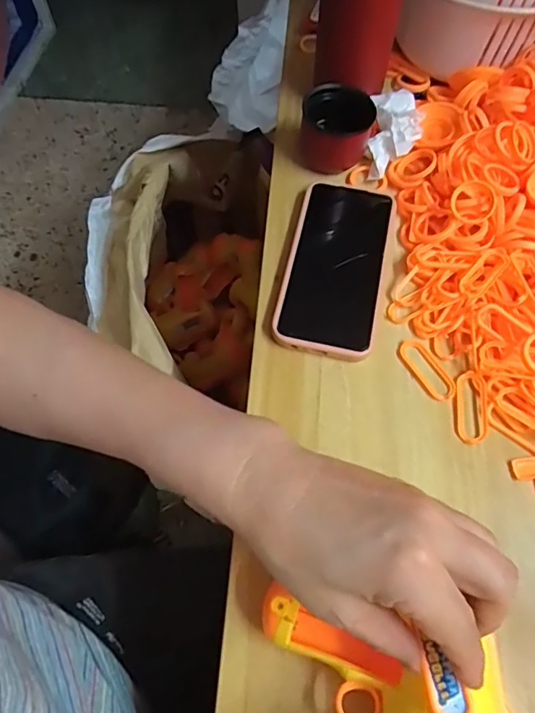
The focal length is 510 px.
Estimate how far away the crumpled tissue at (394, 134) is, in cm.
47.3
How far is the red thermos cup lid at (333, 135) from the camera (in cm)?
46.1
